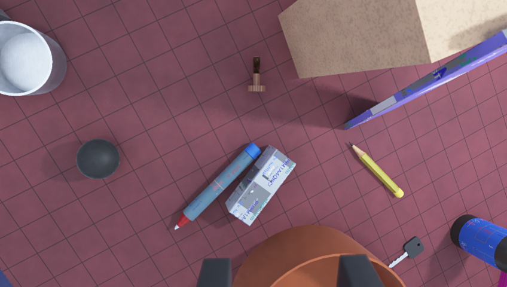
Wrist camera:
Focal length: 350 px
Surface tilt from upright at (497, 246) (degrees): 1 deg
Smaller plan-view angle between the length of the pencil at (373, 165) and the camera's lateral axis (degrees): 44 deg
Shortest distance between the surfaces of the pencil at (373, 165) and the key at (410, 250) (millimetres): 63mm
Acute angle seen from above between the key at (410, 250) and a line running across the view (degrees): 33 deg
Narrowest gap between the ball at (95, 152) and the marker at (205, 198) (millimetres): 83mm
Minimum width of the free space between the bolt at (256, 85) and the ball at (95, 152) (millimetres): 146mm
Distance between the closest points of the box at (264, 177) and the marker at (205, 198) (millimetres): 4mm
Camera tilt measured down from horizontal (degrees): 76 deg
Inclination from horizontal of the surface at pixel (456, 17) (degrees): 0 deg
